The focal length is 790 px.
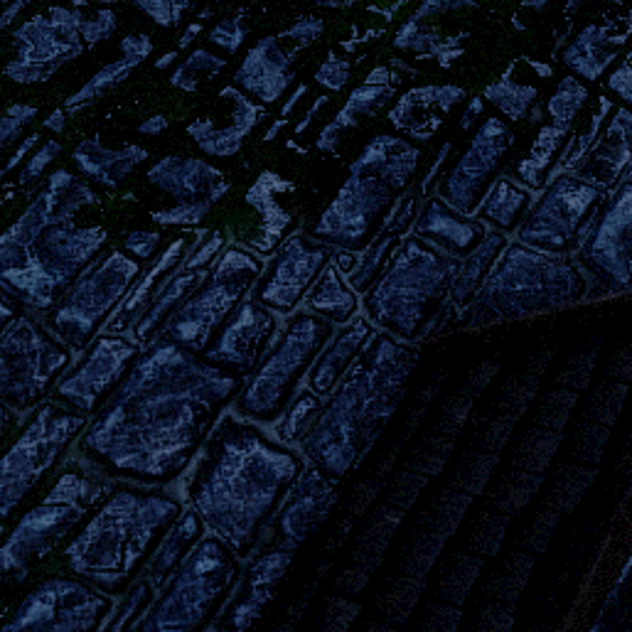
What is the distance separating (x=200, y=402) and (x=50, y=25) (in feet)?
9.45

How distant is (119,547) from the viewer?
4.05 m

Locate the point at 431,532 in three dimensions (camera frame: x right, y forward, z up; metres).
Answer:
(0.60, 3.90, -1.13)

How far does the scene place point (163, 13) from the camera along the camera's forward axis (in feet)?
19.4

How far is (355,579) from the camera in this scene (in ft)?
12.7

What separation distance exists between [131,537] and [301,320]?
64.3 inches

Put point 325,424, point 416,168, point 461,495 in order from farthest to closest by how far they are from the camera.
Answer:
1. point 416,168
2. point 325,424
3. point 461,495

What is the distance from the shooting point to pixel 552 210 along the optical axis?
5427mm

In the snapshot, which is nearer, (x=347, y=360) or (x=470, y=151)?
(x=347, y=360)

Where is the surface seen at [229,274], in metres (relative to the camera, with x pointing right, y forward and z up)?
(-0.52, 4.95, 0.20)

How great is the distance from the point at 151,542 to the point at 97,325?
1.34 metres

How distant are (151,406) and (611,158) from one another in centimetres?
355

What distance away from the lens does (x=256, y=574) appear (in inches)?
159

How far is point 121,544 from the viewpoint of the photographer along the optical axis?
405cm

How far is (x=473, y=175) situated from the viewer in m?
5.50

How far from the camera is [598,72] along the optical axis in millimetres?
6060

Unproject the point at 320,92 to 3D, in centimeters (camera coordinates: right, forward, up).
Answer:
(4, 572, 141)

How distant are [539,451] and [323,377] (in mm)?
1338

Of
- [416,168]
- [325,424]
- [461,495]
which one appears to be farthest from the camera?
[416,168]

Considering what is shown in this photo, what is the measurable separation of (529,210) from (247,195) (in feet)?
6.06

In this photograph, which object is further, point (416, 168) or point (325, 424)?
point (416, 168)

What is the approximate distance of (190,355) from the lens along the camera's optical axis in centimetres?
465
